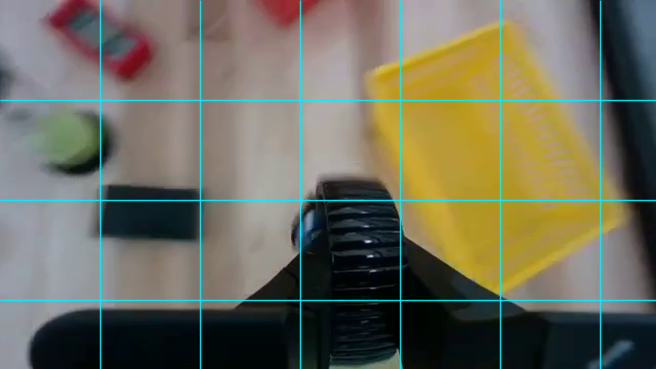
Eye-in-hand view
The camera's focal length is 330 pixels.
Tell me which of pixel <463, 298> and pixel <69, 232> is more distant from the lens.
Pixel <69, 232> is farther.
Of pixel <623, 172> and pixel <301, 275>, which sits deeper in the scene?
Pixel <623, 172> sits farther back.
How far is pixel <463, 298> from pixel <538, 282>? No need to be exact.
Roughly 9 inches.
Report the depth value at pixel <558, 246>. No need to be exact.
About 8 inches.
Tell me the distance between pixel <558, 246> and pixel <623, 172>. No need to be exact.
Around 6 inches.
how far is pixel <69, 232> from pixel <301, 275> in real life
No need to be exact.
They're about 9 inches apart.
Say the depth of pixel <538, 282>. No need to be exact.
Looks like 10 inches.
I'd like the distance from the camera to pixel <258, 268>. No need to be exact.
Depth: 9 inches.
